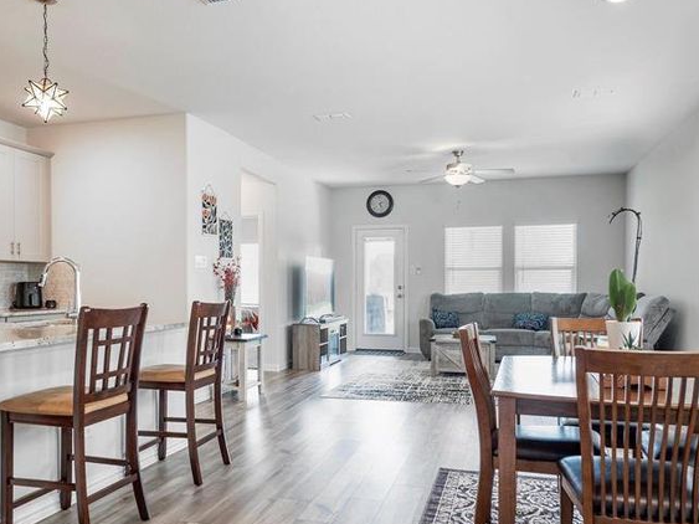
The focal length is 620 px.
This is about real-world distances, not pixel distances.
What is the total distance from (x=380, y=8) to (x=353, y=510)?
2.78 metres

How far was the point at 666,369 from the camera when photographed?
70.2 inches

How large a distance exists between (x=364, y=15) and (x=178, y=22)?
1117 mm

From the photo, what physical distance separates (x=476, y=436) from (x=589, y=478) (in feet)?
9.13

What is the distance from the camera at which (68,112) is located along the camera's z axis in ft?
18.2

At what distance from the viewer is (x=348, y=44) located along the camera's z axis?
13.7 feet

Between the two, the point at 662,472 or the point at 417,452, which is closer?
the point at 662,472

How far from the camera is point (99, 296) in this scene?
5.79 metres

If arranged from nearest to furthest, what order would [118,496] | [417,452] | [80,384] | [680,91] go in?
[80,384], [118,496], [417,452], [680,91]

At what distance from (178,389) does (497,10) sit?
9.48 ft

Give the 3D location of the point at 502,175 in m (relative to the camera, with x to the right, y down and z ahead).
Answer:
(2.23, -1.26, 9.48)

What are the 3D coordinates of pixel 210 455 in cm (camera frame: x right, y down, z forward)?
(-94, 131, 404)

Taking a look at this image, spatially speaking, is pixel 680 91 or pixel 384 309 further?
pixel 384 309

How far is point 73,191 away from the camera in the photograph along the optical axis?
594 centimetres

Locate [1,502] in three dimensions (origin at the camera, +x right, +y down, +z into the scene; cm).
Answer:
(-156, 108, 260)

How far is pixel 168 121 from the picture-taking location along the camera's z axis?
18.7ft

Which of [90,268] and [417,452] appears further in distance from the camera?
[90,268]

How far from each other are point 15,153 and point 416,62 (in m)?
3.78

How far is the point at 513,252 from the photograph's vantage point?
1004 centimetres

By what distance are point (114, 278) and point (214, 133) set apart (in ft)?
5.77

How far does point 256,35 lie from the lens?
156 inches

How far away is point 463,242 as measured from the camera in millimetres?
10236

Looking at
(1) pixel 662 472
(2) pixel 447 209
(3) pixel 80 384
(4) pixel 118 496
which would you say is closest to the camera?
(1) pixel 662 472
